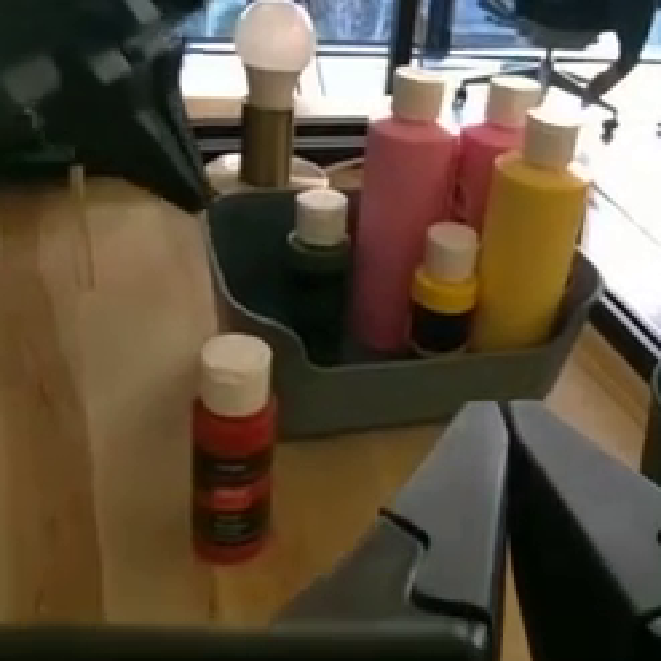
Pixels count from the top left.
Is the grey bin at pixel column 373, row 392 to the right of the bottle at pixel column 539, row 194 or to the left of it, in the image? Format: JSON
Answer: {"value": "left"}
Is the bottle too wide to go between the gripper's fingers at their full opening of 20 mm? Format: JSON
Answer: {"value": true}
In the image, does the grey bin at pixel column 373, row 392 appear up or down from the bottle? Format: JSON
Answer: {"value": "down"}
